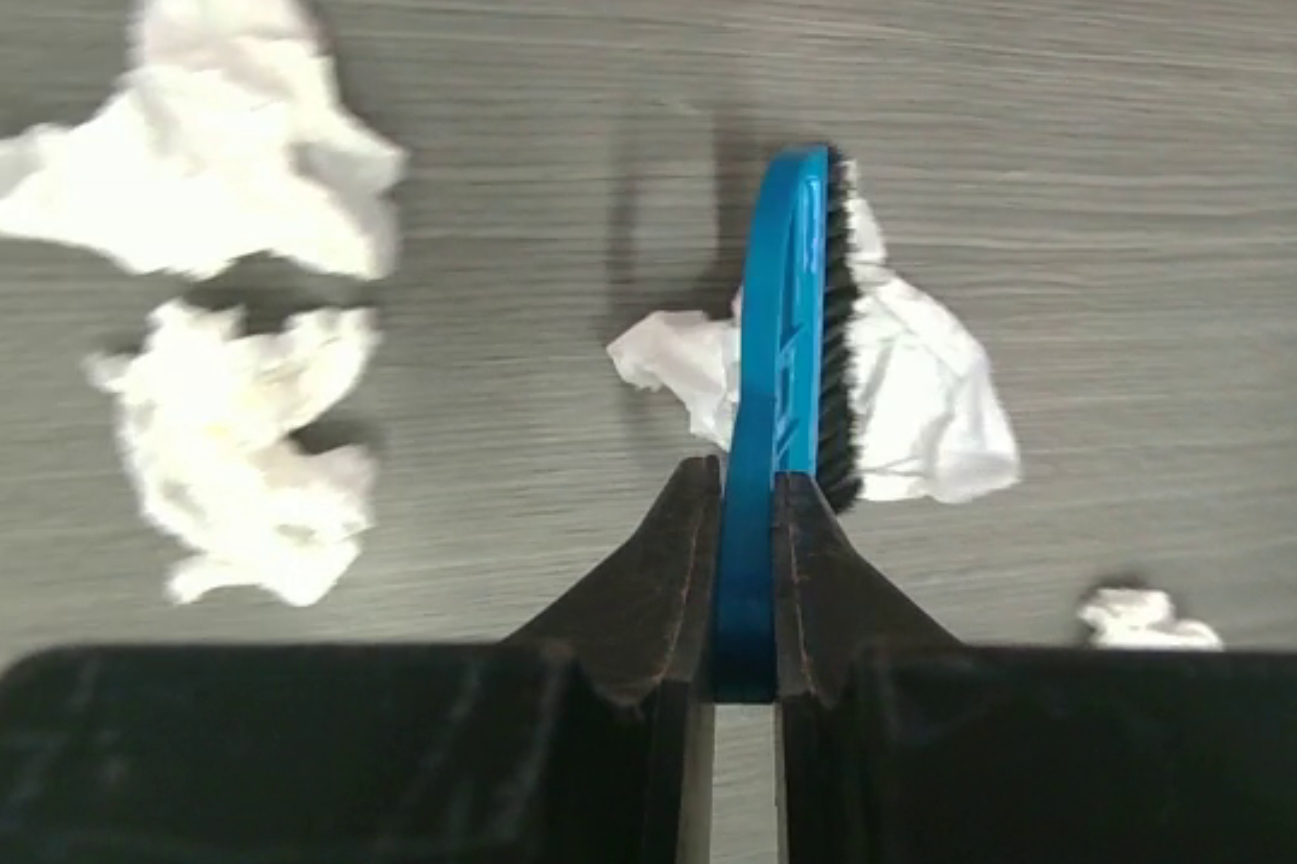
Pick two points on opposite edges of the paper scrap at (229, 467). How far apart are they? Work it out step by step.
Real size ~ 6.7 cm
Opposite edges: (227, 587), (233, 312)
Size in pixels = sqrt((233 - 227)**2 + (587 - 312)**2) = 275 px
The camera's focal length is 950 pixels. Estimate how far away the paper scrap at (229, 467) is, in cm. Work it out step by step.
Distance from the camera = focal length * real size / size in pixels = 950 * 6.7 / 275 = 23.1 cm
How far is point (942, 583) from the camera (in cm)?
29.2
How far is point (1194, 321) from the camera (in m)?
0.298
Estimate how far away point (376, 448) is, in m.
0.231
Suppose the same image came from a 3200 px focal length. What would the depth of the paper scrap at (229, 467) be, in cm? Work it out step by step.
Distance from the camera = focal length * real size / size in pixels = 3200 * 6.7 / 275 = 78.0 cm
